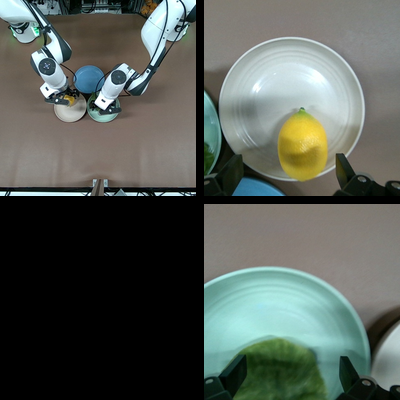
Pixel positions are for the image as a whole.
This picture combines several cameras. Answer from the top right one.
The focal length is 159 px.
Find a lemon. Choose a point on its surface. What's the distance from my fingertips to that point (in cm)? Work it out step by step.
Where the fingertips would meet: pixel (289, 156), depth ≈ 16.4 cm
Lemon: pixel (302, 145), depth ≈ 17.3 cm
Forward = object depth - fingertip depth = 17.3 - 16.4 = 0.9 cm
Right of the fingertips ≈ 1.3 cm
Down from the fingertips ≈ -0.8 cm
Distance = √(forward² + right² + down²) = √(0.9² + 1.3² + (-0.8)²) = 1.8 cm
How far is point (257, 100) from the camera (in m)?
0.229
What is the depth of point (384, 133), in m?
0.235
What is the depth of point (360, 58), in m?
0.226
